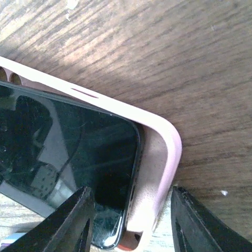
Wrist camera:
The distance of the point at (77, 158) from the phone case seen at (164, 157) is about 42 millimeters.
From the point at (12, 202) to the point at (196, 96) it is 174 millimeters.
From where the picture was taken, the phone case seen at (164, 157) is about 92 millimeters away.
Between the point at (117, 113) and the point at (12, 202), the more distant from the lens is the point at (12, 202).
